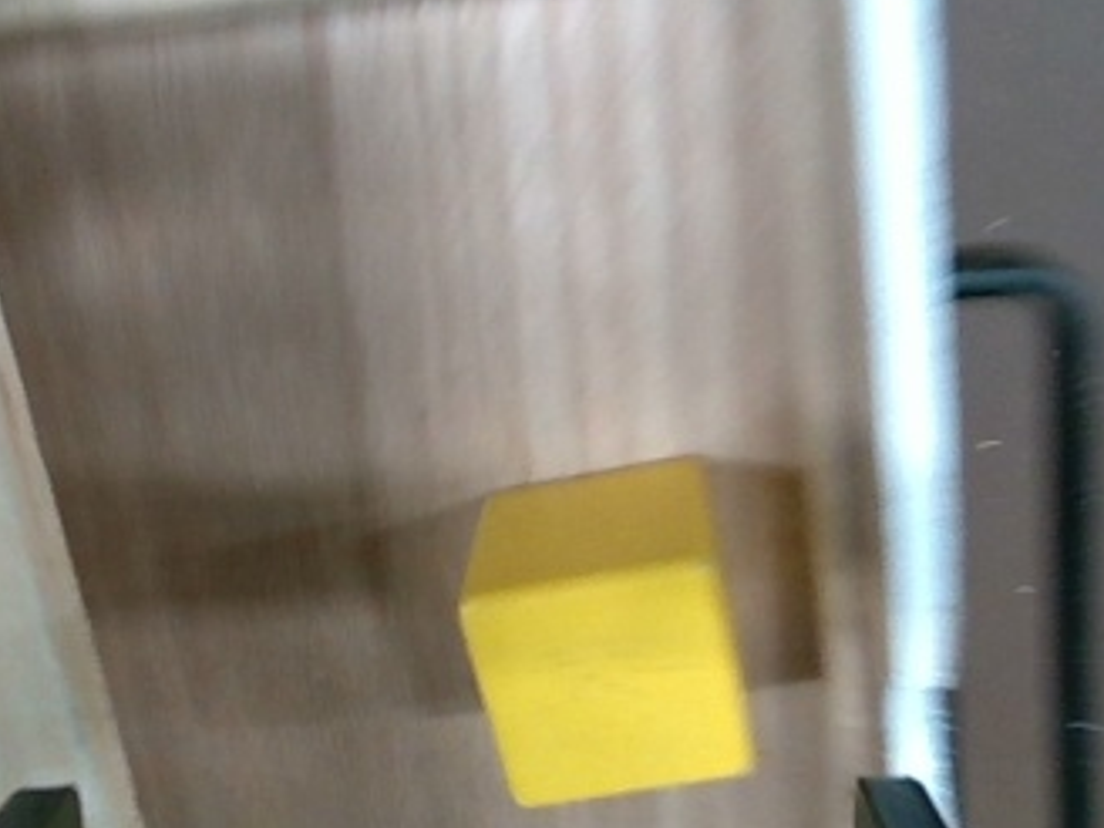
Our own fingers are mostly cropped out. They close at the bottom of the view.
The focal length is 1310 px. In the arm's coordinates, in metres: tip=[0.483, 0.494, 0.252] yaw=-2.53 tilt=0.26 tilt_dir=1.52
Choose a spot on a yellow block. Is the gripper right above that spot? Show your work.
Yellow block: pixel (607, 631)
Going straight down, the gripper lands at: (594, 423)
Offset right in the picture ≈ 0.008 m
Offset up in the picture ≈ -0.025 m
Picture right, in the arm's axes = (cos(yaw), sin(yaw)) = (cos(-2.53), sin(-2.53)) = (-0.819, -0.574)
Picture up, in the arm's axes = (-sin(yaw), cos(yaw)) = (0.574, -0.819)
Move = offset right × picture right + offset up × picture up = 0.008 × (-0.819, -0.574) + (-0.025) × (0.574, -0.819) = (-0.021, 0.016) m
Goal = tip + move = (0.483, 0.494) + (-0.021, 0.016) = (0.462, 0.510) m
Distance to move = √((-0.021)² + 0.016²) = 0.026 m
Lined up (within 0.02 m)? 0.026 ≥ 0.02, so no
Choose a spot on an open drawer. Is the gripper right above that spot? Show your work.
Open drawer: pixel (483, 186)
Going straight down, the gripper lands at: (594, 423)
Offset right in the picture ≈ -0.022 m
Offset up in the picture ≈ 0.052 m
Picture right, in the arm's axes = (cos(yaw), sin(yaw)) = (cos(-2.53), sin(-2.53)) = (-0.819, -0.574)
Picture up, in the arm's axes = (-sin(yaw), cos(yaw)) = (0.574, -0.819)
Move = offset right × picture right + offset up × picture up = -0.022 × (-0.819, -0.574) + 0.052 × (0.574, -0.819) = (0.048, -0.030) m
Goal = tip + move = (0.483, 0.494) + (0.048, -0.030) = (0.531, 0.464) m
Distance to move = √(0.048² + (-0.030)²) = 0.057 m
Lined up (within 0.02 m)? 0.057 ≥ 0.02, so no
